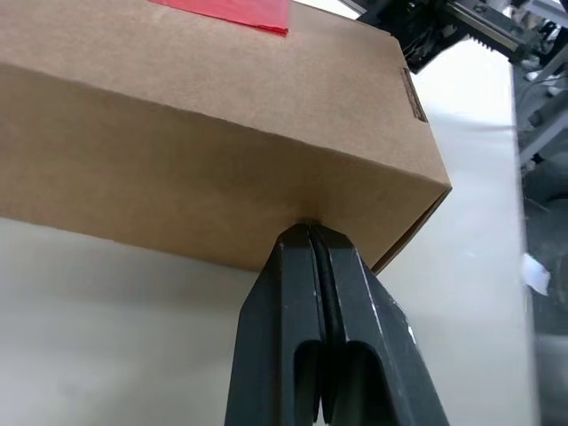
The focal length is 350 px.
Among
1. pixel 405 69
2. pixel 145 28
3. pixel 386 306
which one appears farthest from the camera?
pixel 405 69

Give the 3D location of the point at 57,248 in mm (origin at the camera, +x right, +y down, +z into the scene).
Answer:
(-64, 10, 97)

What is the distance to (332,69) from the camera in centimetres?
10.7

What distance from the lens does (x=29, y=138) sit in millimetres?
77

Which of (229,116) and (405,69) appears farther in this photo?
(405,69)

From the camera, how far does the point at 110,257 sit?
0.099 m

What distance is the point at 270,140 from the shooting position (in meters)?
0.075

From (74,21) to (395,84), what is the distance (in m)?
0.094

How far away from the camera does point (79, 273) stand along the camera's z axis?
0.094 metres

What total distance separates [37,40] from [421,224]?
10.0 centimetres

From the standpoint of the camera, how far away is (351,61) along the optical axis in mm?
116

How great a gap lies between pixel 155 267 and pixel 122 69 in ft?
0.174

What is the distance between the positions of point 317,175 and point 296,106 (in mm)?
18

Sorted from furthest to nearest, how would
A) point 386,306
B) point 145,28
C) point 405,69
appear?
point 405,69 > point 145,28 > point 386,306

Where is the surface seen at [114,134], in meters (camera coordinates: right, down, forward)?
(-0.036, -0.017, 0.074)

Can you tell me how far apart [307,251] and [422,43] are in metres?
0.161

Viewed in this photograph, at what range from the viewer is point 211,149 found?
7.6 cm

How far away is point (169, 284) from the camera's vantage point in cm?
9.8

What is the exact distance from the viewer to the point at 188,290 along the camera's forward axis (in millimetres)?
98

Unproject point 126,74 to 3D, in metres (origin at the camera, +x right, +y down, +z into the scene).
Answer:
(-0.033, -0.029, 0.073)

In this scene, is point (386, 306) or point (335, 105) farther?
point (335, 105)

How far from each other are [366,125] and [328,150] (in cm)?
1.9
